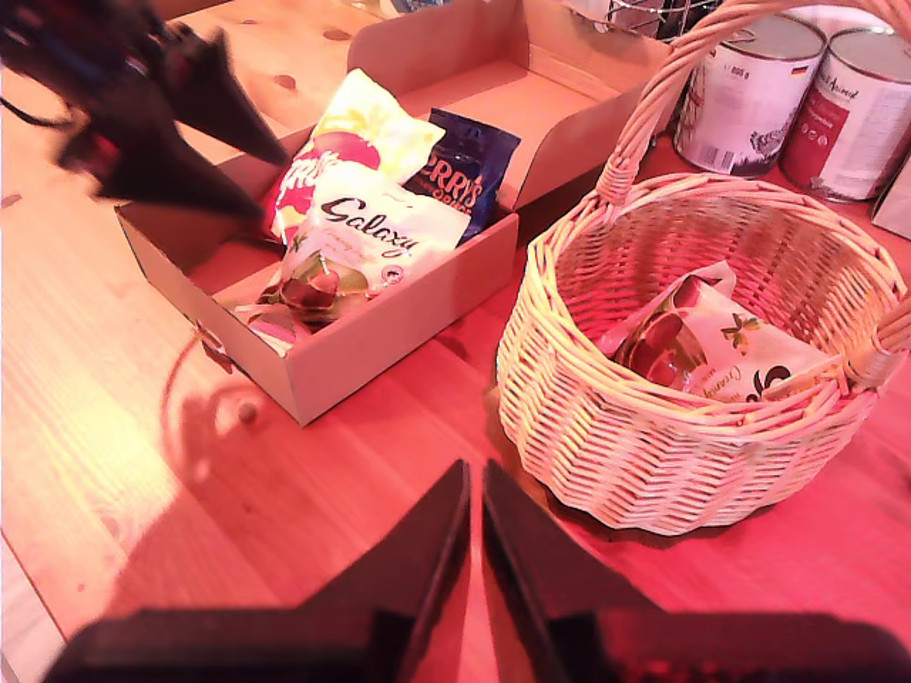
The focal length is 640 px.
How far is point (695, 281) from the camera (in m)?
0.38
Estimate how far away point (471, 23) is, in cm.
61.4
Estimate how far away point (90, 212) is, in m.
0.53
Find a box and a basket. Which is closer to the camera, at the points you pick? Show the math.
Box: pixel (357, 357), depth ≈ 39.5 cm
Basket: pixel (627, 443), depth ≈ 29.4 cm
Depths: 29.4 < 39.5
Answer: basket
